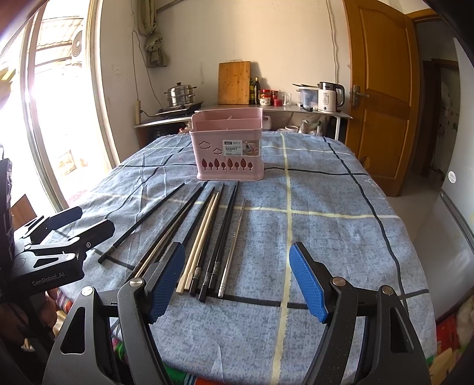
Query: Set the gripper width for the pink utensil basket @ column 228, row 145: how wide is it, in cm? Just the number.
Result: 14.0
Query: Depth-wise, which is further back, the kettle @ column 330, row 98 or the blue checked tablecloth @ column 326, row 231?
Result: kettle
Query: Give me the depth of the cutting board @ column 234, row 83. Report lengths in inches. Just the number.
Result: 57.4
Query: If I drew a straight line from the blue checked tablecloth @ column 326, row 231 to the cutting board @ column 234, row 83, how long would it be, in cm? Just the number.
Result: 166.3
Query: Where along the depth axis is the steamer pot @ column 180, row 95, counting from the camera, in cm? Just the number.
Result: 136.6
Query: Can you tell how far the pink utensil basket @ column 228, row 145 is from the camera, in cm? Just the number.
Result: 35.0
